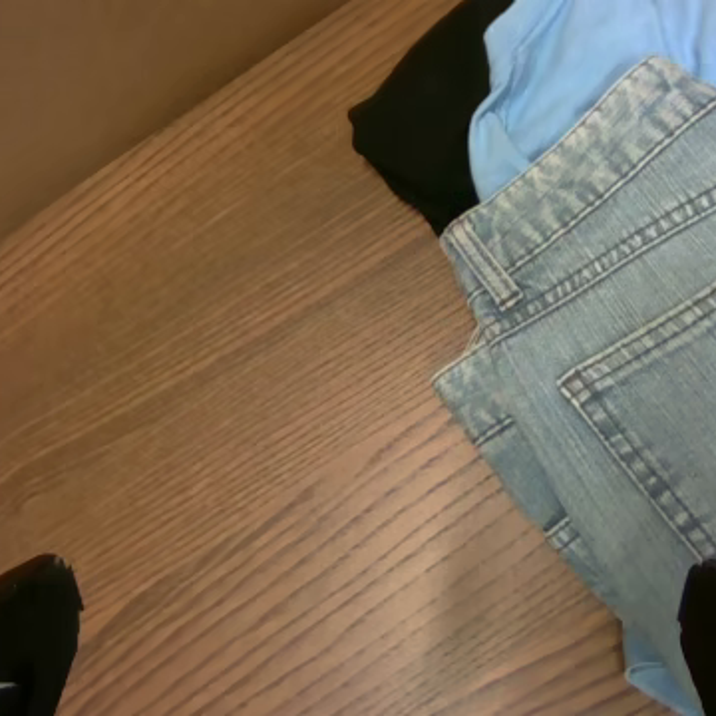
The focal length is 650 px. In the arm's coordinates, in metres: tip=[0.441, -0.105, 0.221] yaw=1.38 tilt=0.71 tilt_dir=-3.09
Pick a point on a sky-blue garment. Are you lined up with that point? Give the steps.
Sky-blue garment: pixel (567, 46)
Where the gripper would land if it went straight down: (475, 546)
Gap right in the picture ≈ 0.056 m
Gap up in the picture ≈ 0.237 m
Picture right, in the arm's axes = (cos(yaw), sin(yaw)) = (cos(1.38), sin(1.38)) = (0.190, 0.982)
Picture up, in the arm's axes = (-sin(yaw), cos(yaw)) = (-0.982, 0.190)
Move = gap right × picture right + gap up × picture up = 0.056 × (0.190, 0.982) + 0.237 × (-0.982, 0.190) = (-0.222, 0.100) m
Goal = tip + move = (0.441, -0.105) + (-0.222, 0.100) = (0.219, -0.005) m
Length of the move = √((-0.222)² + 0.100²) = 0.243 m
Lined up (within 0.02 m)? 0.243 ≥ 0.02, so no
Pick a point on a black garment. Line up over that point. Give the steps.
Black garment: pixel (412, 118)
Where the gripper would land if it went straight down: (475, 546)
Gap right in the picture ≈ -0.024 m
Gap up in the picture ≈ 0.218 m
Picture right, in the arm's axes = (cos(yaw), sin(yaw)) = (cos(1.38), sin(1.38)) = (0.190, 0.982)
Picture up, in the arm's axes = (-sin(yaw), cos(yaw)) = (-0.982, 0.190)
Move = gap right × picture right + gap up × picture up = -0.024 × (0.190, 0.982) + 0.218 × (-0.982, 0.190) = (-0.219, 0.018) m
Goal = tip + move = (0.441, -0.105) + (-0.219, 0.018) = (0.222, -0.087) m
Length of the move = √((-0.219)² + 0.018²) = 0.220 m
Lined up to begin with (within 0.02 m)? 0.220 ≥ 0.02, so no
